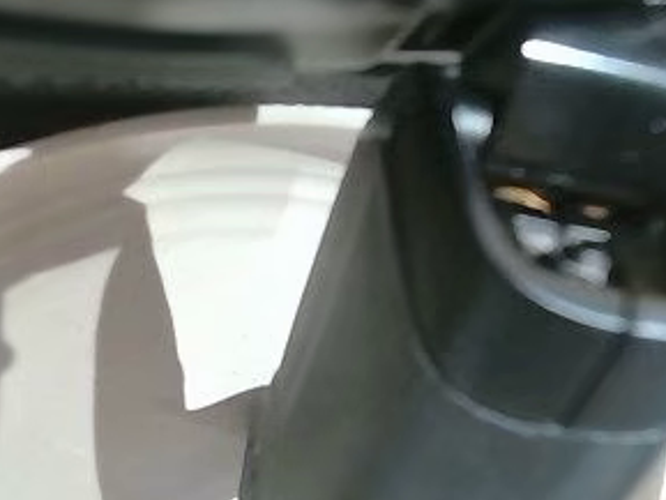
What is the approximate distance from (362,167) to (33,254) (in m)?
0.075

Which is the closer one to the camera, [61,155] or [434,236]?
[434,236]

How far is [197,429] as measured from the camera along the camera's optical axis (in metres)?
0.146

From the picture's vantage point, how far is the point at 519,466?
65mm

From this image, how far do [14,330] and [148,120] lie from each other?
0.183ft

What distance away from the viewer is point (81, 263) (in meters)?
0.122

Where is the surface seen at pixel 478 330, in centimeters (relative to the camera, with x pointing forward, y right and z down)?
(5.8, 1.1, 0.7)

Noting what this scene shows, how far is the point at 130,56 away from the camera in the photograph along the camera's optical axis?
0.068 metres

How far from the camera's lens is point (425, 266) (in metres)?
0.059

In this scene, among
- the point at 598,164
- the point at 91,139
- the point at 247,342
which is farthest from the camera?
the point at 247,342

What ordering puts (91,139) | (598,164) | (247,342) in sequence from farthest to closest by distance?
(247,342) → (91,139) → (598,164)

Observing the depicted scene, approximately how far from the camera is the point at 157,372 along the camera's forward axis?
0.452 feet

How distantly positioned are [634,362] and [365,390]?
0.080ft

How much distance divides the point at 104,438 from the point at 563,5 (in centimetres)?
11.8

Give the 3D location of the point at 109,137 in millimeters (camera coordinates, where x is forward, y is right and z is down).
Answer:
(96, -31, -15)

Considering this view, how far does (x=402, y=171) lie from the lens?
0.059 meters

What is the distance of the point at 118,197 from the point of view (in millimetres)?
113

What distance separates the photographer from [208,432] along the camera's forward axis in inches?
5.81

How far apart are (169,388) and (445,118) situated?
0.102 metres

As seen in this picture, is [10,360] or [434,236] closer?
[434,236]

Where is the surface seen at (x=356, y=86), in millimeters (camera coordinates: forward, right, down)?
(76, 2, -17)

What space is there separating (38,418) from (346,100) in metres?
0.094

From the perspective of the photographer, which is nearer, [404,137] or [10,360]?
[404,137]
